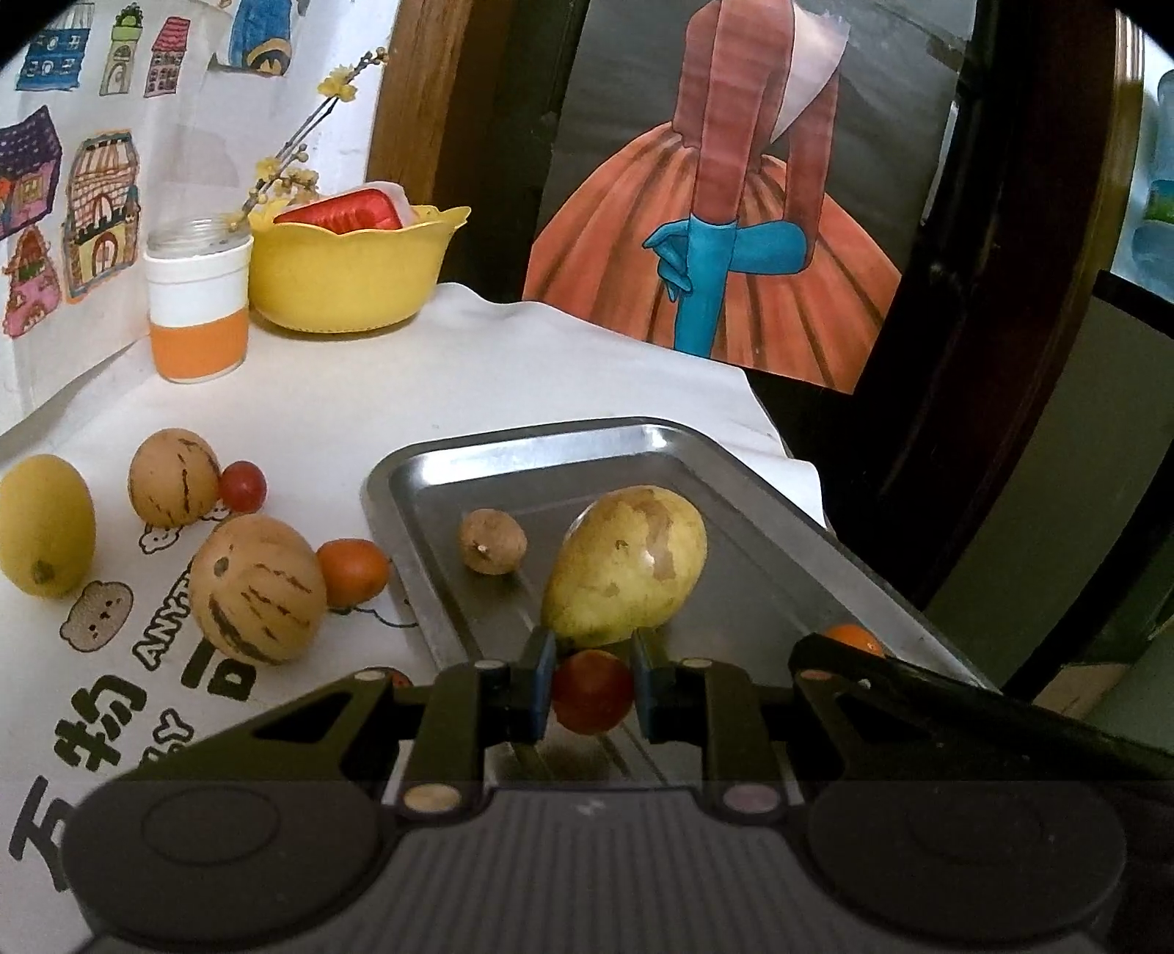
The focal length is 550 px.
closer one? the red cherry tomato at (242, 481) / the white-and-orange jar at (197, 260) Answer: The red cherry tomato
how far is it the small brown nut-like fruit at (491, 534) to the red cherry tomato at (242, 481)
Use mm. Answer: Approx. 119 mm
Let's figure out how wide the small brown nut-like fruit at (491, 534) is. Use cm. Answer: Approx. 2.7 cm
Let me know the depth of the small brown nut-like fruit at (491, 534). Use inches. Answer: Approx. 8.3 in
